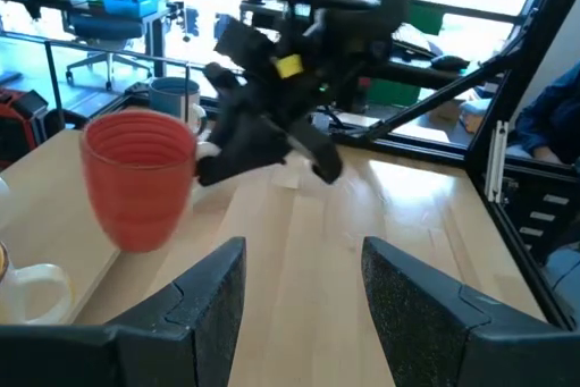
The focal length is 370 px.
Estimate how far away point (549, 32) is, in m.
0.59
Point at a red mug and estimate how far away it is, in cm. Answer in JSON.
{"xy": [139, 175], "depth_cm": 26.1}
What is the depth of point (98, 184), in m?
0.27
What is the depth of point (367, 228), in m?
0.55
